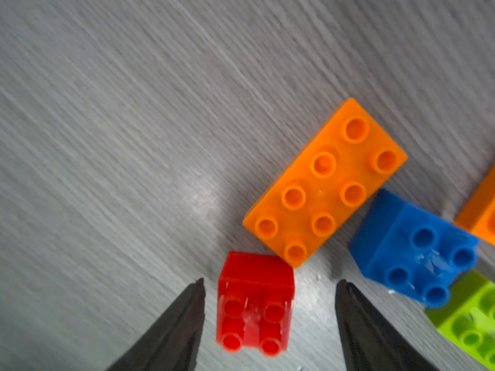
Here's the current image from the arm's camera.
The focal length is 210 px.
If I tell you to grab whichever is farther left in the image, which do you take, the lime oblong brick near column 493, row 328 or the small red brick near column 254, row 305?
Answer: the small red brick
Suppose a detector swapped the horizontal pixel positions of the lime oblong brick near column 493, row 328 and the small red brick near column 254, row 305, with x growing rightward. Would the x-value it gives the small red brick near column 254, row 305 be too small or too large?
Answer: too large
